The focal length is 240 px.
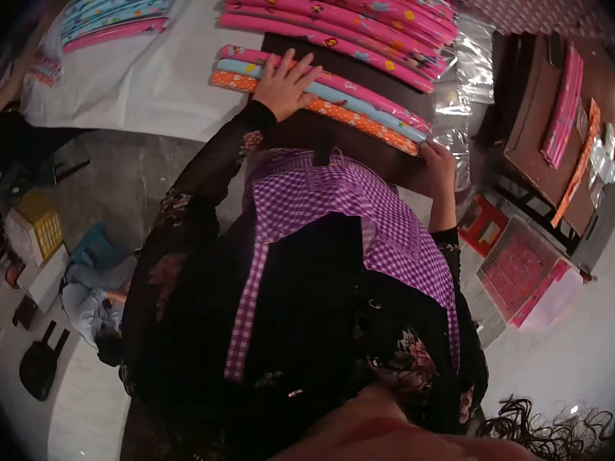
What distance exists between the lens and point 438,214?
0.428 meters

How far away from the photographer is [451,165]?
16.36 inches

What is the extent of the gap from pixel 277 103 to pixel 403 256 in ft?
1.129

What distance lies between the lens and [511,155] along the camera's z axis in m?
0.397

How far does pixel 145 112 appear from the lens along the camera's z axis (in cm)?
40.2

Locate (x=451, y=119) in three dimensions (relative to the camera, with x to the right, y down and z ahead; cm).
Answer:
(34.0, -26.8, 44.1)

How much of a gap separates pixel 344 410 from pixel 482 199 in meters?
1.774

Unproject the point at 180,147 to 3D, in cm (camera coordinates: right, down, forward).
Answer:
(-74.1, -47.7, 117.2)

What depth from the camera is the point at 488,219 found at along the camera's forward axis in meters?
1.406

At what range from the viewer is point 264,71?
0.368m

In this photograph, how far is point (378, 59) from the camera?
14.28 inches

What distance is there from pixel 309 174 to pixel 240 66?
334 mm

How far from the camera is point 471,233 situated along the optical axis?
1429 millimetres

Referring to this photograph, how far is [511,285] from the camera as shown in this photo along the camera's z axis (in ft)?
2.821

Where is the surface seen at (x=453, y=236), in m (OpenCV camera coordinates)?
(0.293, 0.013, 0.409)
